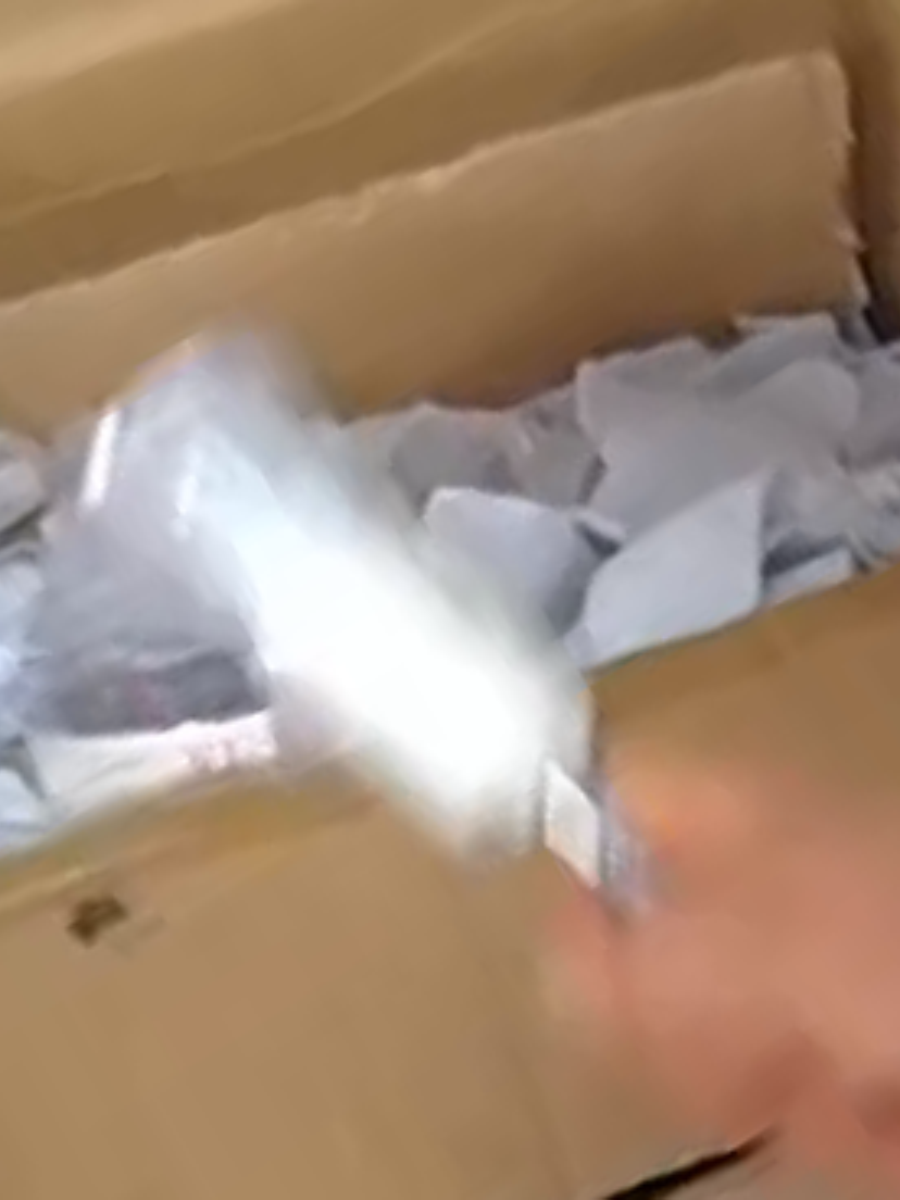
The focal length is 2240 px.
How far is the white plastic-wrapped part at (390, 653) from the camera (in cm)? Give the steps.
Edges: (99, 414), (644, 900)
True span ≈ 13.3 cm
Span in the image = √((644 - 99)² + (900 - 414)²) = 730 px
Distance = focal length × true span / span in the image = 2240 × 13.3 / 730 = 40.8 cm
